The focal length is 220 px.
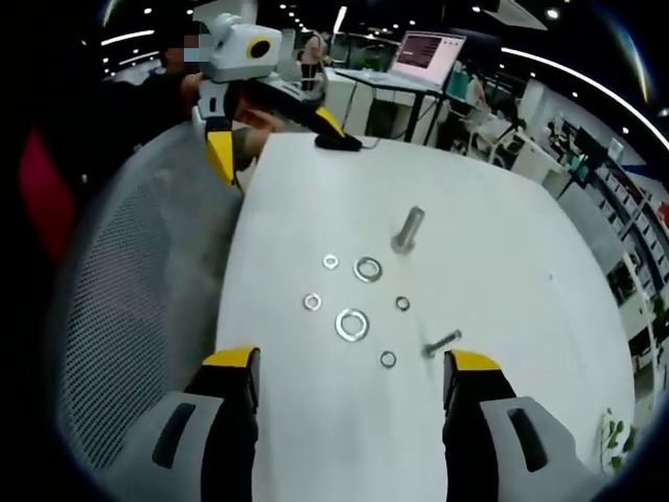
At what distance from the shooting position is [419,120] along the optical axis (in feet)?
5.498

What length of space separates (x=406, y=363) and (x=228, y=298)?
0.663ft

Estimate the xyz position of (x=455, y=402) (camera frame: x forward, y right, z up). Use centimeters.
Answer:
(6.7, 4.6, -6.0)

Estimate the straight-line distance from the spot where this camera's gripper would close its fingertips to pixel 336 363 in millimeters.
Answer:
82

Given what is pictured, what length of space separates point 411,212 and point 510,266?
23.9 cm

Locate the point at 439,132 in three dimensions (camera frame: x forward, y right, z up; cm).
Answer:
(200.4, 106.8, 136.3)

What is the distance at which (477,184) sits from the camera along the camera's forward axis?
48.7 centimetres

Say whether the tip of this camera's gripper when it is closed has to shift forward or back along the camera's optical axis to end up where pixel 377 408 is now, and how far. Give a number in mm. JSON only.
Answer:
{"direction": "forward", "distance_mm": 45}

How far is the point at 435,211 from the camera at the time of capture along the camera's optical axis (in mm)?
370

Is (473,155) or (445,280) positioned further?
(473,155)

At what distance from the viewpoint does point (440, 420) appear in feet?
0.534

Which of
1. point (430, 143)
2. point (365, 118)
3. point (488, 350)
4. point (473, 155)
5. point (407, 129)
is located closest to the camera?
point (488, 350)

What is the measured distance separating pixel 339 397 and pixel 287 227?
222 mm

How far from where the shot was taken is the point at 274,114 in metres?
0.231

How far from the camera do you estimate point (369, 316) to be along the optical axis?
232mm

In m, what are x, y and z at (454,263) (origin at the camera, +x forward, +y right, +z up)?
(0.297, 0.164, -0.010)

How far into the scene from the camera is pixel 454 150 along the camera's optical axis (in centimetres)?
195.5

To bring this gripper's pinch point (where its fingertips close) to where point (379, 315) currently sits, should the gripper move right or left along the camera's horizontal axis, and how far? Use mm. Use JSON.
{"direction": "right", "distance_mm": 37}

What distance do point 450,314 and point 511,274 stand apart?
17.6 centimetres

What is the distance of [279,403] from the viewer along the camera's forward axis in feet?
0.536

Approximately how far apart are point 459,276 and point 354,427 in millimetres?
235

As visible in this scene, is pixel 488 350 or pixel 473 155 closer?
pixel 488 350

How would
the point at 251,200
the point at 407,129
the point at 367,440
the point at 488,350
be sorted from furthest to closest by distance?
1. the point at 407,129
2. the point at 251,200
3. the point at 488,350
4. the point at 367,440

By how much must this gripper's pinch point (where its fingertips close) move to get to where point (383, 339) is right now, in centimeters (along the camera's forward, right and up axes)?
(9.1, 3.8, -2.5)

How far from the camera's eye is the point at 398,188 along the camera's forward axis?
1.305 ft

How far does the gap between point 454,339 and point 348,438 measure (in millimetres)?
131

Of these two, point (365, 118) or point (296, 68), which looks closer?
point (365, 118)
